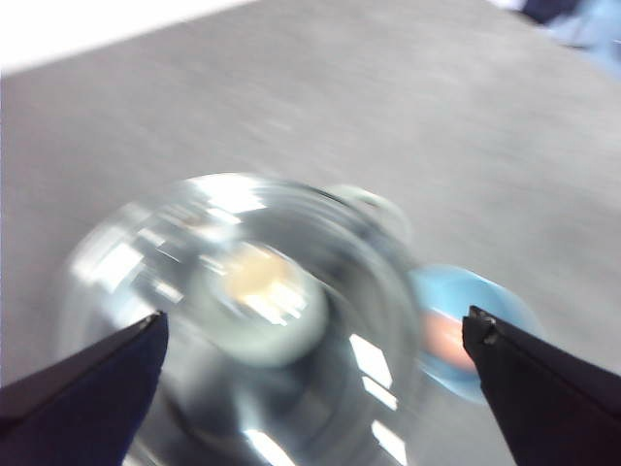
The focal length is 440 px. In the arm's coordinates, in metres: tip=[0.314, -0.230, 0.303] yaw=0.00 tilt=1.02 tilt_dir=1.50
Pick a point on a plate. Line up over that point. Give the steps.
Plate: pixel (466, 285)
Spot straight below the gripper: below the image
Offset right in the image ~ 0.167 m
Offset up in the image ~ 0.166 m
Image right, in the arm's axes = (cos(yaw), sin(yaw)) = (cos(0.00), sin(0.00)) = (1.000, 0.000)
Image up, in the arm's axes = (-sin(yaw), cos(yaw)) = (0.000, 1.000)
Move = offset right * image right + offset up * image up = 0.167 * (1.000, 0.000) + 0.166 * (0.000, 1.000) = (0.167, 0.166) m
Target = tip + move = (0.314, -0.230) + (0.167, 0.166) = (0.481, -0.064) m
Length of the move = sqrt(0.167**2 + 0.166**2) = 0.235 m
Lined up already (within 0.02 m)? 0.235 >= 0.02, so no
